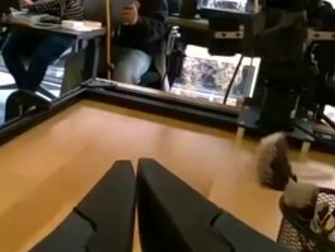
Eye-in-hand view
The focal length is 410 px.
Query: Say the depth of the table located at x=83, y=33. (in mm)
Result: 2106 millimetres
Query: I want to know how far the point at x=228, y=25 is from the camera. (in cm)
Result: 61.8 centimetres
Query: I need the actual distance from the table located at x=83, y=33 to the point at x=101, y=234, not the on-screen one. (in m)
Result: 2.145 metres
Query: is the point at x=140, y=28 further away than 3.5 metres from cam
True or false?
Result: false
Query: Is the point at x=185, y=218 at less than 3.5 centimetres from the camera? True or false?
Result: false
